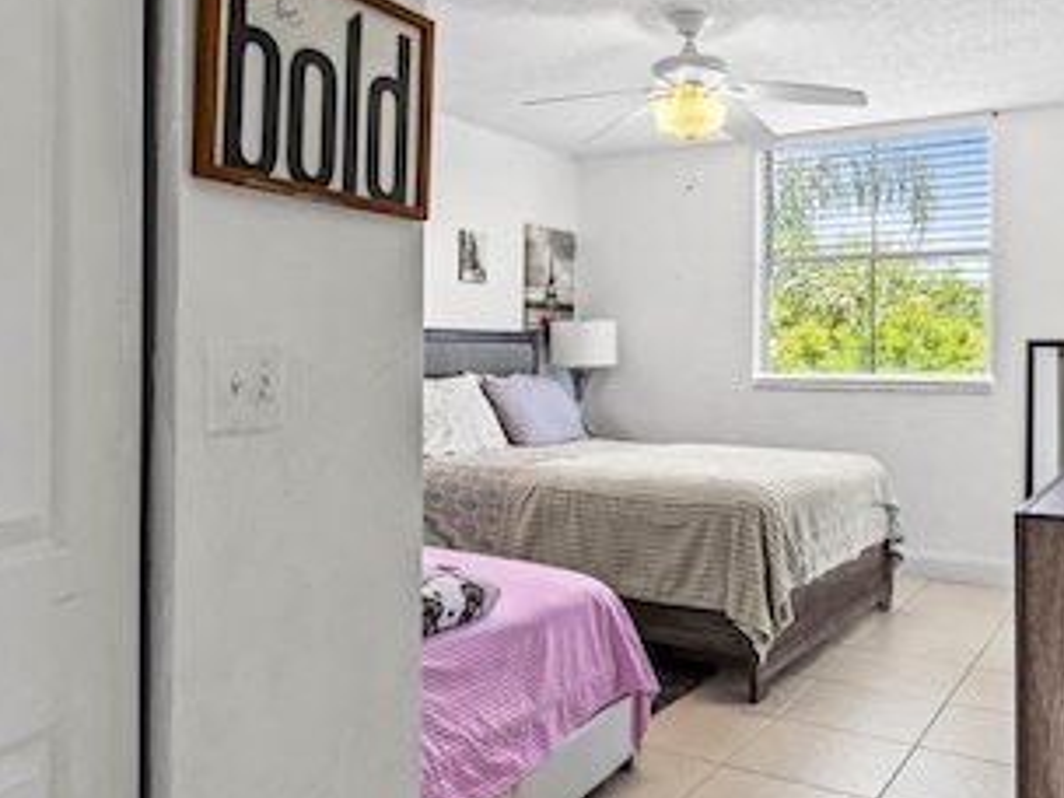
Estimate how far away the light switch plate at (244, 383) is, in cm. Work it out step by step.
Endpoints: (243, 342), (243, 435)
True span ≈ 11.8 cm
Apparent span = 435 − 342 = 93 px
Focal length ≈ 1040 px
Distance = focal length × true span / apparent span = 1040 × 11.8 / 93 = 132.0 cm
